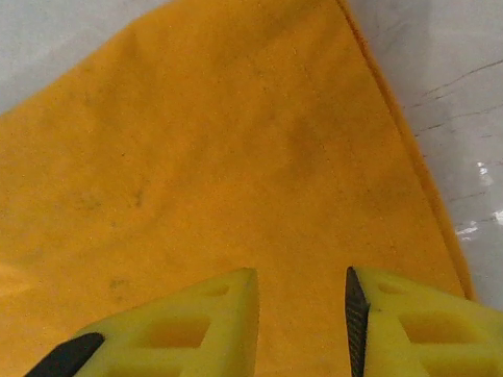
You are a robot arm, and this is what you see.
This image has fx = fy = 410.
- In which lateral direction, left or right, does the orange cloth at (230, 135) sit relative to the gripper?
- Going by the photo, left.
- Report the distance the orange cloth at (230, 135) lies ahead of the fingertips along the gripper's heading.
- Approx. 1.6in.
